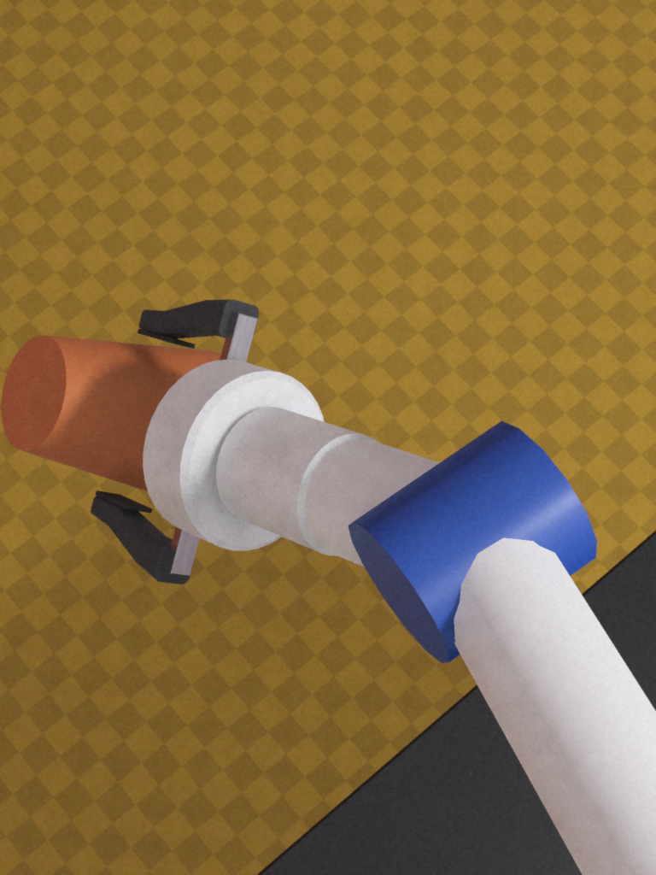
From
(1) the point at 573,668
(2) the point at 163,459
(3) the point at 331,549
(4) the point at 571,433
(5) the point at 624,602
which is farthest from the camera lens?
(4) the point at 571,433

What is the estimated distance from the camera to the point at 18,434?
736 millimetres

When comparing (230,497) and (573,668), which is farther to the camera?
(230,497)

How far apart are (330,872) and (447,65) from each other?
60.08 inches

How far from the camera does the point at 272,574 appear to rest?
6.396ft

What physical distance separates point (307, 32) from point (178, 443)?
168.5cm

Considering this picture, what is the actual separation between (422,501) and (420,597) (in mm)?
37

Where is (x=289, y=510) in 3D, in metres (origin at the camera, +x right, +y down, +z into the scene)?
(-0.016, 0.030, 0.624)

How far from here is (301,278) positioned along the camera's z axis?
2096 millimetres

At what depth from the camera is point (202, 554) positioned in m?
1.959

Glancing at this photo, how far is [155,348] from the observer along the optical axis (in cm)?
76.6

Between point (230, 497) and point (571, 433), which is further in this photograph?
point (571, 433)

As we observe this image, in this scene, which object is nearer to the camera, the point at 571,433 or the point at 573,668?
the point at 573,668

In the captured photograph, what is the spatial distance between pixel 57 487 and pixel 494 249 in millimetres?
671

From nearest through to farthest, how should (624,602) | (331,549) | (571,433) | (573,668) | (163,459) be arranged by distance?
(573,668), (331,549), (163,459), (624,602), (571,433)

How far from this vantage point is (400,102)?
7.194ft

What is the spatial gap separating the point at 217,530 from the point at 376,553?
0.124 m

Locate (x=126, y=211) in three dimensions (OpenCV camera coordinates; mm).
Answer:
(-278, -312, 2133)

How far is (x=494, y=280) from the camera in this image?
2.093 metres

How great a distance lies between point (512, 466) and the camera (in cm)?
56.0

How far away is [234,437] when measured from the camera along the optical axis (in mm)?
656

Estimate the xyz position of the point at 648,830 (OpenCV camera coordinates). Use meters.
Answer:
(0.099, 0.121, 0.477)

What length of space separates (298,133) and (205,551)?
0.622 meters
